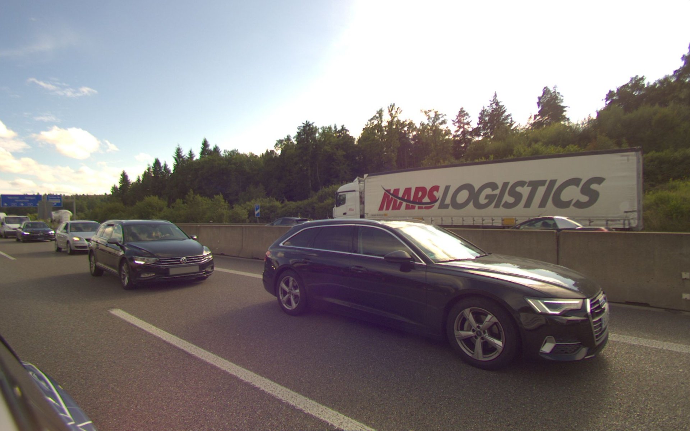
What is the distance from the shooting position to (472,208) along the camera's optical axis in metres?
18.3

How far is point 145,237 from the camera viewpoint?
10331 millimetres

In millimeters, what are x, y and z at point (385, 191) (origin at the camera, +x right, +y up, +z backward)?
(2801, 1316, -21829)

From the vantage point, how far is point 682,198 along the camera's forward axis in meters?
13.2

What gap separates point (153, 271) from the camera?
7288 millimetres

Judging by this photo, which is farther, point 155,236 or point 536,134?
point 536,134

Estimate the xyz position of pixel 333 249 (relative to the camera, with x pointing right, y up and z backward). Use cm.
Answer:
(-9, -48, -512)

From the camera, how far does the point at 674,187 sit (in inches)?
524

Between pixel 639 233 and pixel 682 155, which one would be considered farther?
pixel 682 155

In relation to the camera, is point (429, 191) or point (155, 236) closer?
point (155, 236)

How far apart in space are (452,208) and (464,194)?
947 millimetres

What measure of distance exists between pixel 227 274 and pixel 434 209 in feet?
42.8

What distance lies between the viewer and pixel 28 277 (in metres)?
9.66

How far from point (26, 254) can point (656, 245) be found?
72.6 ft

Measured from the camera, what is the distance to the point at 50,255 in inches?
621

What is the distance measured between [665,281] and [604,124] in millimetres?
55510

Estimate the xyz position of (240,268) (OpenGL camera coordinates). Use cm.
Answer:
(-298, -160, -1080)

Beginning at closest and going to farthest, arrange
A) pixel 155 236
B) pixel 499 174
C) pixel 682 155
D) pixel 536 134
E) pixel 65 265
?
pixel 155 236, pixel 65 265, pixel 682 155, pixel 499 174, pixel 536 134

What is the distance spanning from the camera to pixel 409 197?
68.0 ft

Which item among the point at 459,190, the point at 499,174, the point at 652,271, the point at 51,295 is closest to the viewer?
the point at 652,271

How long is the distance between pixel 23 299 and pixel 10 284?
239 cm

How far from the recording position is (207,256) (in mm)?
8419

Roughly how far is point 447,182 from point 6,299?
1759cm
